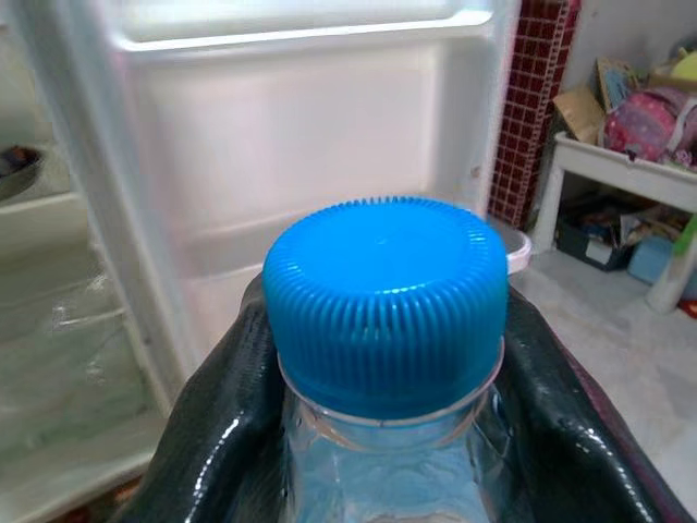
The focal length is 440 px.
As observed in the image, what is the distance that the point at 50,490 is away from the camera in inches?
26.06

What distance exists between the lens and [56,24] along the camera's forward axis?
1.079 ft

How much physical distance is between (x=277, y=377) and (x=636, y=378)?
50.30 inches

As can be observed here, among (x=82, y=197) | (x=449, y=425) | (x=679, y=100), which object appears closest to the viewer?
(x=449, y=425)

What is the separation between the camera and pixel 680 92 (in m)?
1.184

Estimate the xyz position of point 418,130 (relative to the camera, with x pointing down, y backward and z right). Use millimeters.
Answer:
(-149, -523, 85)

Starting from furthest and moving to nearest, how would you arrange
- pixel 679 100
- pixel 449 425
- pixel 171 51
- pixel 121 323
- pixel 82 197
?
pixel 679 100
pixel 121 323
pixel 82 197
pixel 171 51
pixel 449 425

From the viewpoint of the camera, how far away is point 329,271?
0.060m

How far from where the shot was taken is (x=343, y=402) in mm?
59

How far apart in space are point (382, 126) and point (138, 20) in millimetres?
268

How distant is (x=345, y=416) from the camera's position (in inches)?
2.36

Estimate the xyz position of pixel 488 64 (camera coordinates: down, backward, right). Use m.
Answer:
(-0.191, -0.440, 0.141)

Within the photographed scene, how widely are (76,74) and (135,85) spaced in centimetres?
6.6

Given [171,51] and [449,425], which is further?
[171,51]

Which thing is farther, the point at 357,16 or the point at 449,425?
the point at 357,16

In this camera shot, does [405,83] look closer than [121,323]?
Yes

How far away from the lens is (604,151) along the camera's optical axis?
49.30 inches

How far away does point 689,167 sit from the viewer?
3.703 feet

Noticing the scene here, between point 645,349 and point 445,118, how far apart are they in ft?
3.340

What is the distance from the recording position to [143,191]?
36.4 cm

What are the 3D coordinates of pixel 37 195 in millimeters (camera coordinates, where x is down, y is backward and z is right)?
(-70, -520, -367)

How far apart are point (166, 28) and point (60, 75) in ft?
0.394

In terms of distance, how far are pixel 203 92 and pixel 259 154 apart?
0.270 feet
